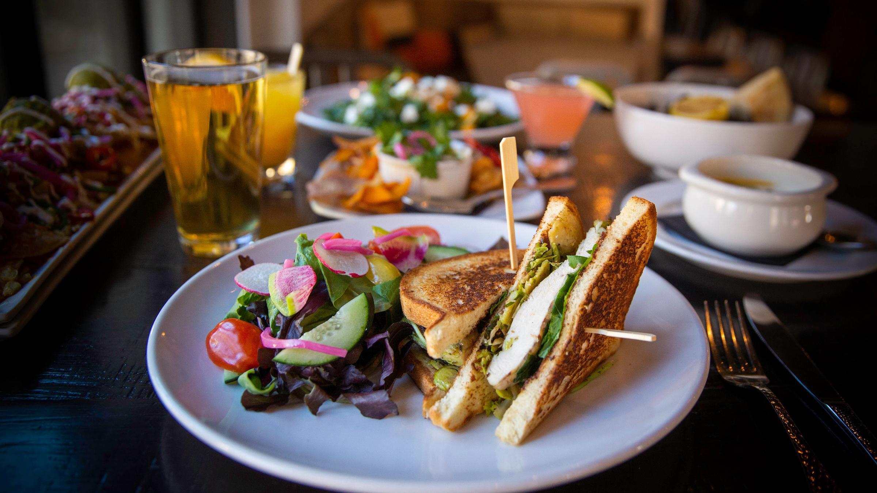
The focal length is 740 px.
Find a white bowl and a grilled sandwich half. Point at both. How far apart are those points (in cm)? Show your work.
White bowl: at (697, 133), depth ~ 67.5 cm
Grilled sandwich half: at (551, 318), depth ~ 38.0 cm
Offset across the image ~ 22.6 cm
Depth offset = 67.5 - 38.0 = 29.5 cm
Distance = sqrt(offset across the image**2 + depth offset**2) = sqrt(22.6**2 + 29.5**2) = 37.2 cm
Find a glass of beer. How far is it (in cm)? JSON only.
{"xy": [209, 141], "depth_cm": 50.2}
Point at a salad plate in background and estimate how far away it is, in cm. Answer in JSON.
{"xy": [415, 115], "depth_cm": 83.8}
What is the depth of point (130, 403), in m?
0.383
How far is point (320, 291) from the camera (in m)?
0.416
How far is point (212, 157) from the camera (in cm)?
50.7
